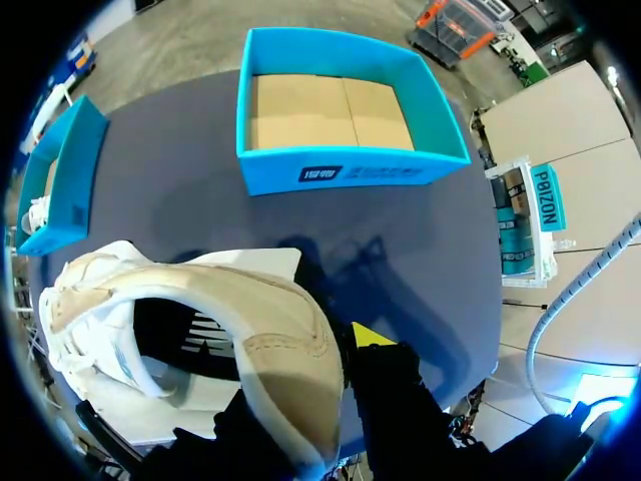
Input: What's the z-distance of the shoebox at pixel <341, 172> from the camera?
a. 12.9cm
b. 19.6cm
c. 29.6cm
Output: c. 29.6cm
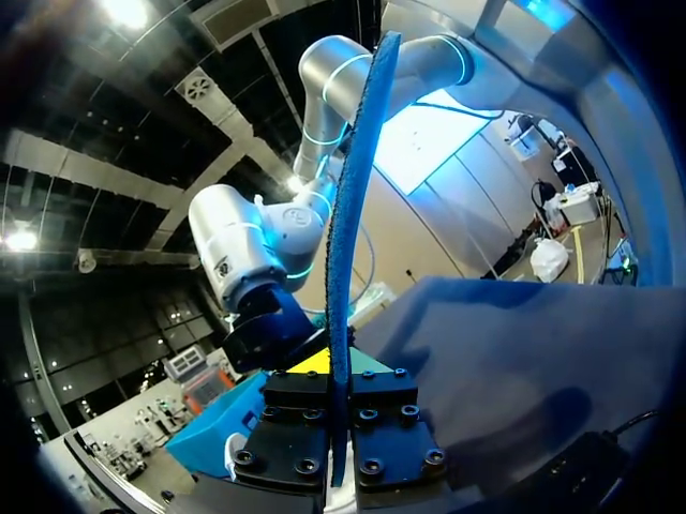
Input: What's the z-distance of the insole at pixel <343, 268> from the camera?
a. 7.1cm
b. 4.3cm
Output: a. 7.1cm
